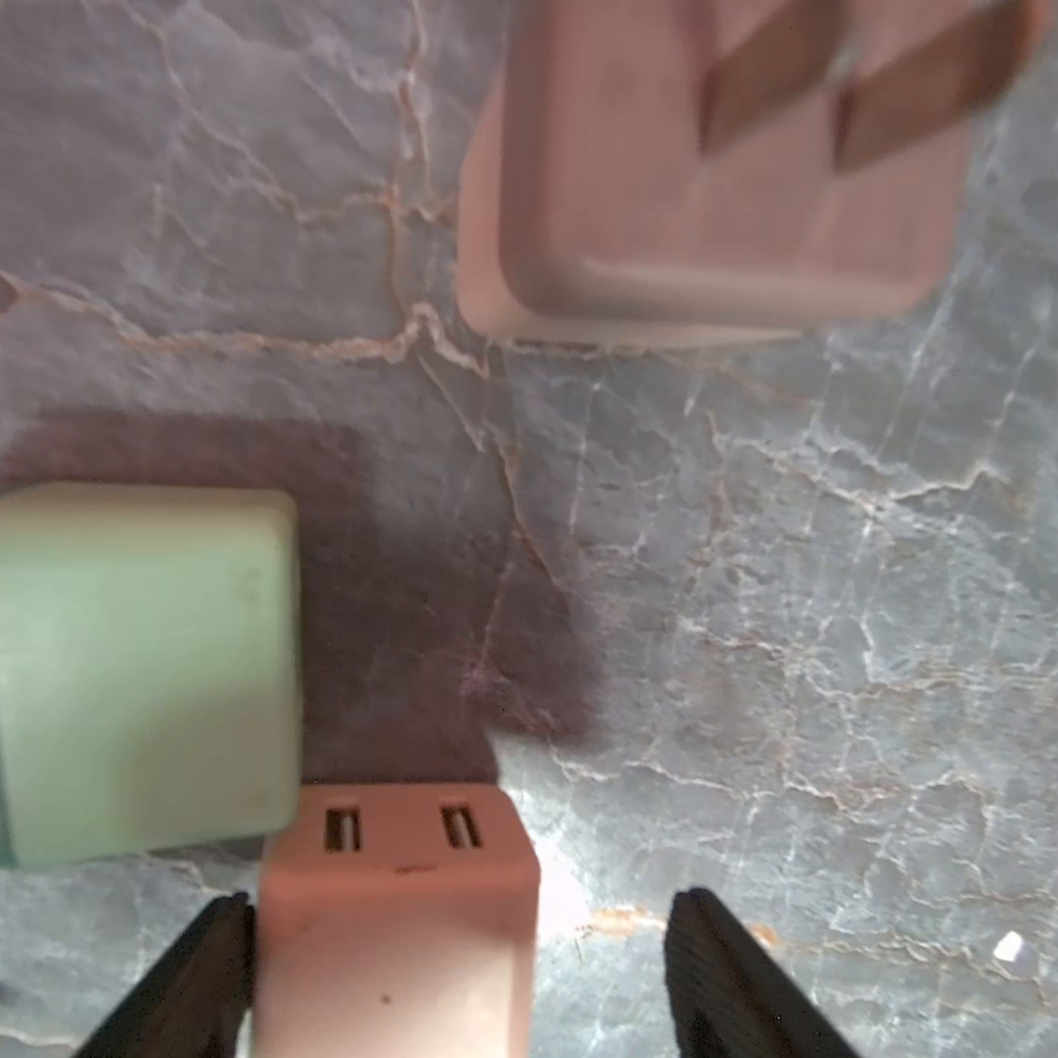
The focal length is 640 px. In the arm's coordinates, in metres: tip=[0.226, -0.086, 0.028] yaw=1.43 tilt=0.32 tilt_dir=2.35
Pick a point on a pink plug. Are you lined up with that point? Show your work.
Pink plug: pixel (393, 962)
Going straight down, the gripper lands at: (461, 920)
Error right in the image ≈ -0.010 m
Error up in the image ≈ 0.003 m
Image right, in the arm's axes = (cos(yaw), sin(yaw)) = (cos(1.43), sin(1.43)) = (0.140, 0.990)
Image up, in the arm's axes = (-sin(yaw), cos(yaw)) = (-0.990, 0.140)
Move = error right × image right + error up × image up = -0.010 × (0.140, 0.990) + 0.003 × (-0.990, 0.140) = (-0.004, -0.009) m
Target = tip + move = (0.226, -0.086) + (-0.004, -0.009) = (0.222, -0.095) m
Distance to move = √((-0.004)² + (-0.009)²) = 0.010 m
Lined up (within 0.02 m)? 0.010 < 0.02, so yes
